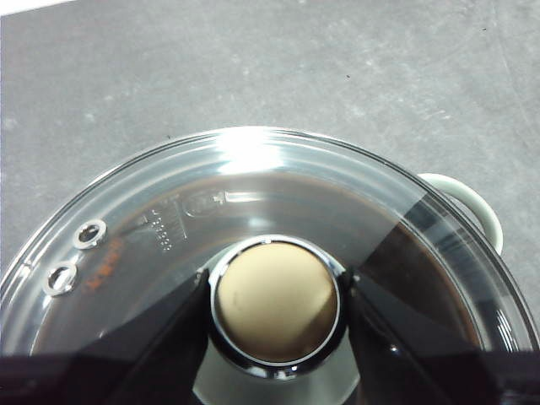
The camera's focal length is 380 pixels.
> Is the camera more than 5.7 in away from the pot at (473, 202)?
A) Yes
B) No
A
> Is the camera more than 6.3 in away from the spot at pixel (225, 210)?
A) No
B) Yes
B
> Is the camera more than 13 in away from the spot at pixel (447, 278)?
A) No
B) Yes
A
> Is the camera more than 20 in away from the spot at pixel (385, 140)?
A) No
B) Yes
A
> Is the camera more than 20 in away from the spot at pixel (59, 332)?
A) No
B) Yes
A
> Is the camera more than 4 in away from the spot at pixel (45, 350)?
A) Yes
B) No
A
